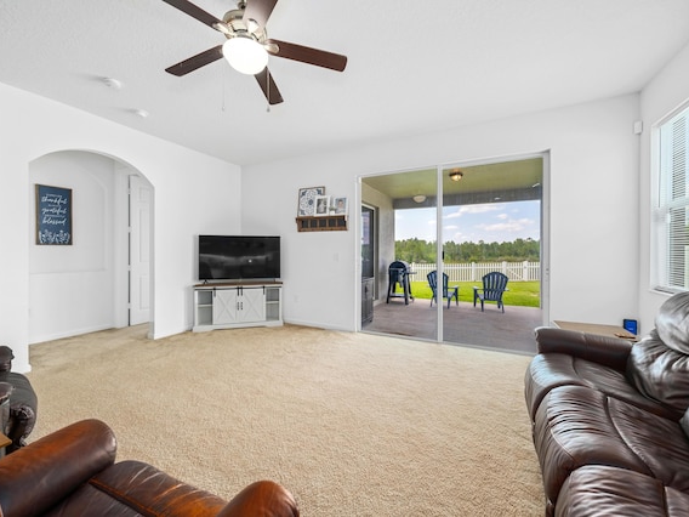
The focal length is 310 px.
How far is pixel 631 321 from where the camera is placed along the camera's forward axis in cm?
303

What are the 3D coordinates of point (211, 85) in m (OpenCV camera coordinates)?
(-1.22, -1.59, 2.91)

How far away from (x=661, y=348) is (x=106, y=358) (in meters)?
4.67

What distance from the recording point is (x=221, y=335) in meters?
4.39

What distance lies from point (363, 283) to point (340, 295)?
15.5 inches

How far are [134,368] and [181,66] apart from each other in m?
2.79

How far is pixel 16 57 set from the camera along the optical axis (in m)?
2.50

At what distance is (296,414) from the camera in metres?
2.27

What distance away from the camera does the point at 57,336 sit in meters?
4.21

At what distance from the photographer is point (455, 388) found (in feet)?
8.81

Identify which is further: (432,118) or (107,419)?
(432,118)

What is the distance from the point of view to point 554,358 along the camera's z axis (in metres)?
1.92

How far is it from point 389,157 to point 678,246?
3093mm

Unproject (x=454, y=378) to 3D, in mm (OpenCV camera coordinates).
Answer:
(1036, 1121, 2914)

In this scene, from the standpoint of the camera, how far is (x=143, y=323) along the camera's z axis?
507 centimetres

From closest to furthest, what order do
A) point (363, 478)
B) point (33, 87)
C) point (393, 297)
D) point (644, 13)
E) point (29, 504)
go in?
1. point (29, 504)
2. point (363, 478)
3. point (644, 13)
4. point (33, 87)
5. point (393, 297)

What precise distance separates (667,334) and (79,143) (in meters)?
5.20

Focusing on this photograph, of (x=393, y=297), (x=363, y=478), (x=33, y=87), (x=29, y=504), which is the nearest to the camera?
(x=29, y=504)

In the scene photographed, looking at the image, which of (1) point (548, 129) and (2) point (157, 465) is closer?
(2) point (157, 465)

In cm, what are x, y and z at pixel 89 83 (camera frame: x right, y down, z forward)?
(-230, -158, 287)

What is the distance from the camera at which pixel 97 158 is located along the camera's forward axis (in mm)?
4626

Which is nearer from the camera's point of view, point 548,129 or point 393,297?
point 548,129

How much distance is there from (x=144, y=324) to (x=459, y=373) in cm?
473
